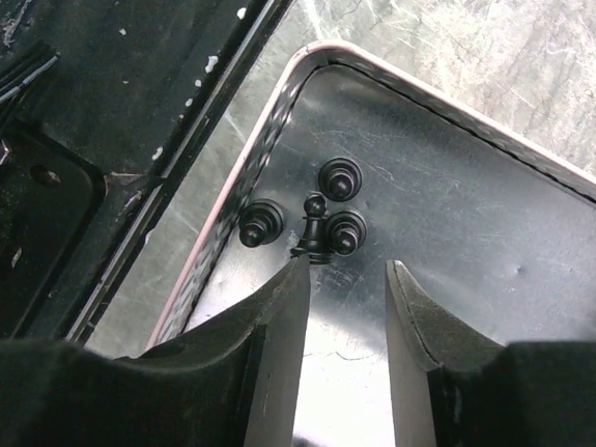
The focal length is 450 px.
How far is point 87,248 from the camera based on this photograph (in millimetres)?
185

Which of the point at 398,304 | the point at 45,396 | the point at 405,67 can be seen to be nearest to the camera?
the point at 45,396

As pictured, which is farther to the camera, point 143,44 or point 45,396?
point 143,44

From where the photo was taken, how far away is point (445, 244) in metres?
0.169

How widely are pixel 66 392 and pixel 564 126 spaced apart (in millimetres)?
174

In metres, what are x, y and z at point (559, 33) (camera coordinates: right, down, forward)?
(0.094, -0.069, 0.149)

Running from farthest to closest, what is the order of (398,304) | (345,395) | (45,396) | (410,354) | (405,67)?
(345,395), (405,67), (398,304), (410,354), (45,396)

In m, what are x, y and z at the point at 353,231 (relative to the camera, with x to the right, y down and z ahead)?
(0.021, 0.003, 0.164)

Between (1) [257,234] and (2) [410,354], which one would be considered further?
(1) [257,234]

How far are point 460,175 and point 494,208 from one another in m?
0.019

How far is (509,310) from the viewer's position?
0.561ft

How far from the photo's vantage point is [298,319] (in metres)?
0.121

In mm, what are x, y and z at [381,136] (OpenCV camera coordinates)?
(31, -32, 163)

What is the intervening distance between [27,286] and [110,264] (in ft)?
0.095

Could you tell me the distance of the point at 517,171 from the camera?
0.526 feet

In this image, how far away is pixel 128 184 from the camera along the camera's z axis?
177mm

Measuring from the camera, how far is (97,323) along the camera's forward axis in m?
0.193

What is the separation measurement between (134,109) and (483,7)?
13.1 centimetres

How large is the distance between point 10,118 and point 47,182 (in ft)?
0.080

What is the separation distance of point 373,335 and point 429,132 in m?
0.082

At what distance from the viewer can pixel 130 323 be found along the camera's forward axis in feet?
0.626

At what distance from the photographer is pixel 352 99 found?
0.161 m

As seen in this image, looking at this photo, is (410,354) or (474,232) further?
(474,232)
